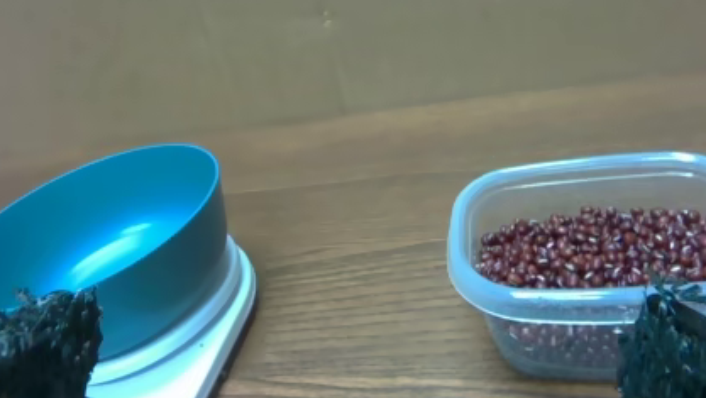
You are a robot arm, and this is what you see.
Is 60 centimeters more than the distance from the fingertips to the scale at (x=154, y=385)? Yes.
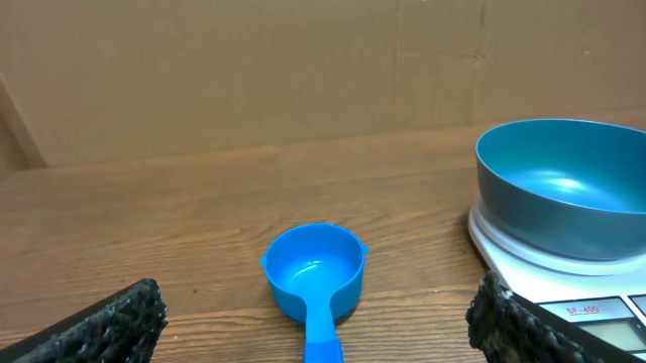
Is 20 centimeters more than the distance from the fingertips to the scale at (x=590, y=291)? No.
